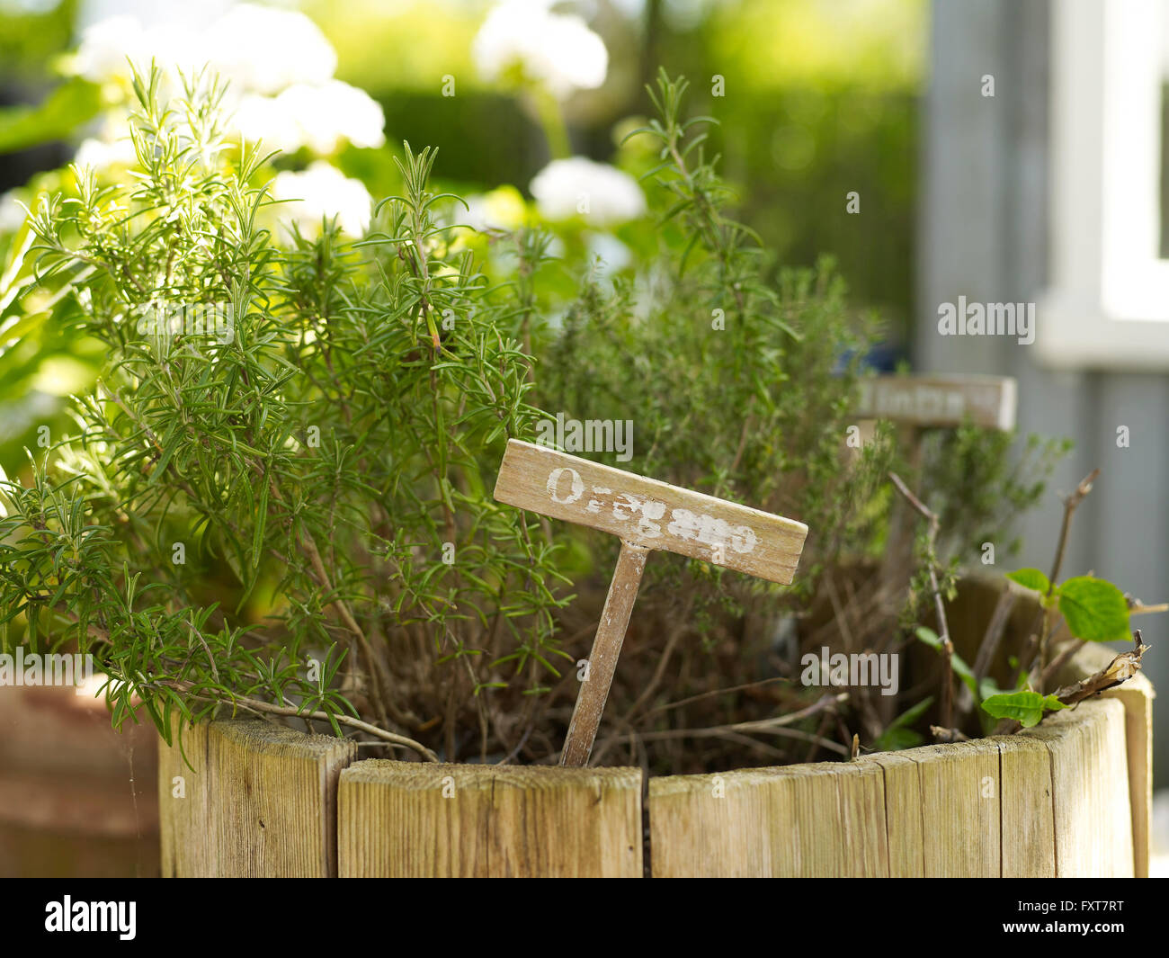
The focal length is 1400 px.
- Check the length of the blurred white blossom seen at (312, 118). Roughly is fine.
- about 9 centimetres
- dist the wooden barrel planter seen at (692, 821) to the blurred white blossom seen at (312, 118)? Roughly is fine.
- about 49 centimetres
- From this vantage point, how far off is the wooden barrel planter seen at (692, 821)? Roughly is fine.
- about 64 centimetres
